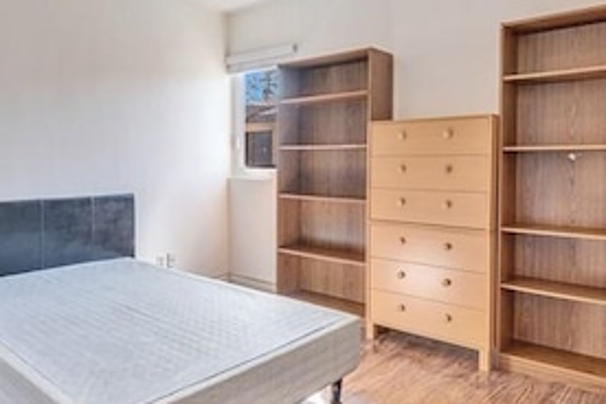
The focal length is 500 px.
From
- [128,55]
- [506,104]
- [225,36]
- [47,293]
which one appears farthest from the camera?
[225,36]

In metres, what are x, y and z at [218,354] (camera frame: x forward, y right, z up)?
(1.83, -0.33, -0.54)

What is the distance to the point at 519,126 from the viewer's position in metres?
3.04

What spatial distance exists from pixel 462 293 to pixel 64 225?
2.41 m

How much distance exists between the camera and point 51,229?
300 cm

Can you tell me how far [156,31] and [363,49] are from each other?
158cm

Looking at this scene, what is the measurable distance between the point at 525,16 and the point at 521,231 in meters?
1.22

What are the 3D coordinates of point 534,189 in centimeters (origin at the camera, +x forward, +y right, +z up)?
(306, 122, 9)

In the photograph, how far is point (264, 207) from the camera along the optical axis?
14.0 ft

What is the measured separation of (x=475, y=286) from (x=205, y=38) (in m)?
2.80

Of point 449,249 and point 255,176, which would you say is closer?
point 449,249

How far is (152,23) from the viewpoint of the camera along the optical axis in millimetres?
3642

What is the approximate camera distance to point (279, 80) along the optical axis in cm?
371

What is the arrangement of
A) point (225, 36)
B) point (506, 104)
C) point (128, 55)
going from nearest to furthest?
point (506, 104)
point (128, 55)
point (225, 36)

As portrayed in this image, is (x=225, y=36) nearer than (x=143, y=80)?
No

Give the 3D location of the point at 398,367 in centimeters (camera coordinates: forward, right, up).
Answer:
(289, 46, -87)

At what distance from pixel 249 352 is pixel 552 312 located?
76.4 inches

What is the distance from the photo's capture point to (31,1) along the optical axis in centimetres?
283

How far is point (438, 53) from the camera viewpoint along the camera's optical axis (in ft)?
11.0

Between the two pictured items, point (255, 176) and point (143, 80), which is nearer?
point (143, 80)

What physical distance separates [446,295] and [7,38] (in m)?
2.96

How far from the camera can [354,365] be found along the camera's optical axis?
234 centimetres

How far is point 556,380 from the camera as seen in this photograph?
281 cm
